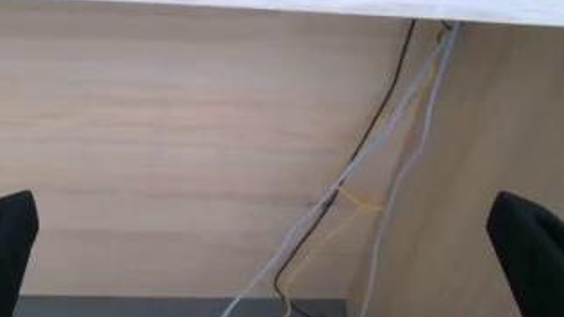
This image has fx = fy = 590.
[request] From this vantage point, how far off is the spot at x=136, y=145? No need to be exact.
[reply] Close to 39 inches.
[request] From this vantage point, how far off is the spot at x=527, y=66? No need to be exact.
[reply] Close to 28 inches.
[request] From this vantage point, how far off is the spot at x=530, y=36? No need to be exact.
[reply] Close to 28 inches.
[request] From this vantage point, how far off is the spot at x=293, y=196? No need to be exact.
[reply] Close to 44 inches.
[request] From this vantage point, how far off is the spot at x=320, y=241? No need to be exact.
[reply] Close to 47 inches.
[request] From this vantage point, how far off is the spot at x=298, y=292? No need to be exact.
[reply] Close to 51 inches.
